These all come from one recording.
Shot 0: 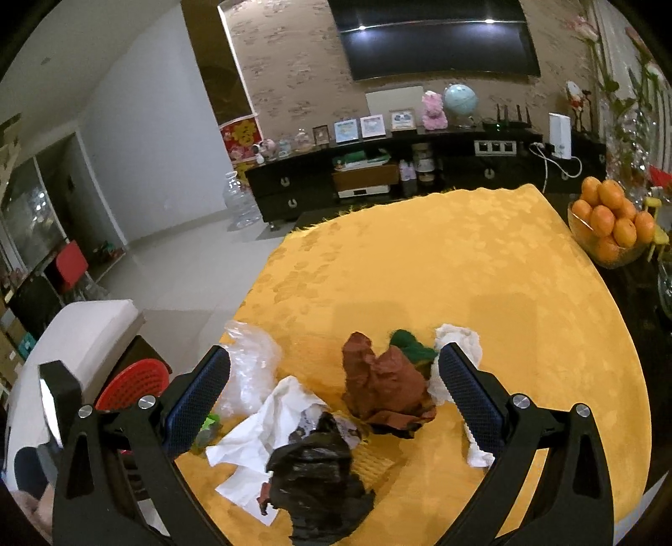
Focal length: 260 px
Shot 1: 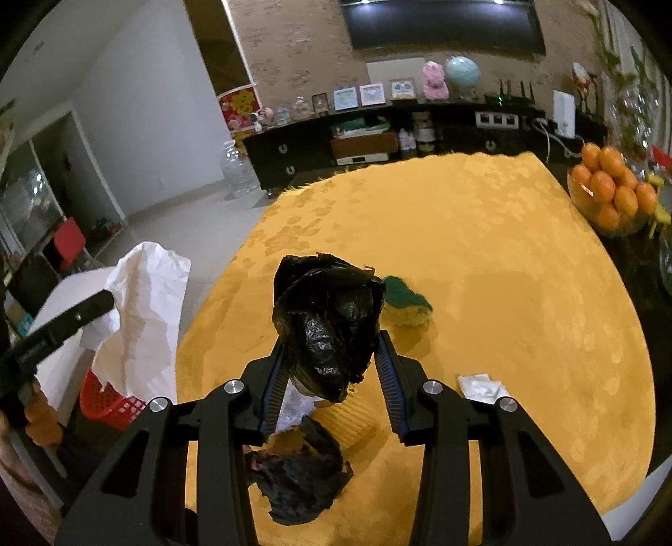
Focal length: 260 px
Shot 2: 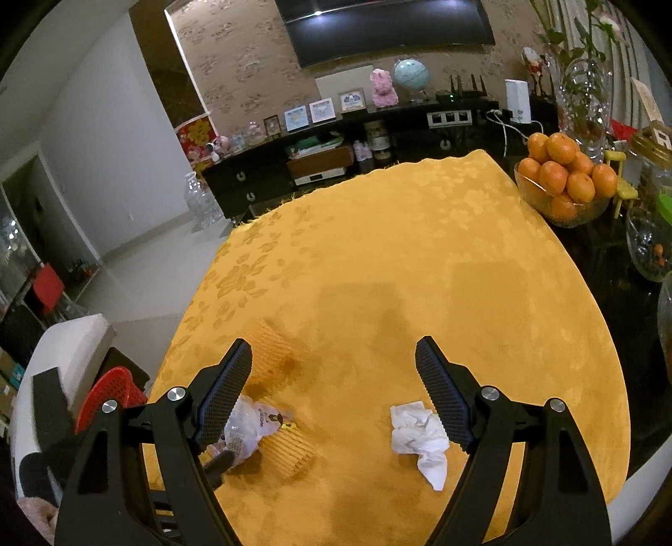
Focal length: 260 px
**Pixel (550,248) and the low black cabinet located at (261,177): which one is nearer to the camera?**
pixel (550,248)

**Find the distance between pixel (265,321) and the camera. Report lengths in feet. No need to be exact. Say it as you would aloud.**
one foot

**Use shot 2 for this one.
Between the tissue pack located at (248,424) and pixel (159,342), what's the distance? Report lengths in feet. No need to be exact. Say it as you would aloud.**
four feet

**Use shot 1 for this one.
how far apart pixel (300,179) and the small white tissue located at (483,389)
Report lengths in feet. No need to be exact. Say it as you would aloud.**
two feet

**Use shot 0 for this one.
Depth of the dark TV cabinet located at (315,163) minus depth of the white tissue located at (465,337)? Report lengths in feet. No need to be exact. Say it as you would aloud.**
four feet

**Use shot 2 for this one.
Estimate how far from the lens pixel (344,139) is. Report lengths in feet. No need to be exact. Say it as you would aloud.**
four feet

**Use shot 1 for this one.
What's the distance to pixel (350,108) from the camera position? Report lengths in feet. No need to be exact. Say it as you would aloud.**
four feet

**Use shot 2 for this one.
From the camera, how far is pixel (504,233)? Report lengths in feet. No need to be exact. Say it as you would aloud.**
one foot

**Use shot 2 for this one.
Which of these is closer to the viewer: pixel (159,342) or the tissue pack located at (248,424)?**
the tissue pack located at (248,424)

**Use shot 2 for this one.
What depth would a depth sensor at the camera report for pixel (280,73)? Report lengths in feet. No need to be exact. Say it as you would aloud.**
four feet

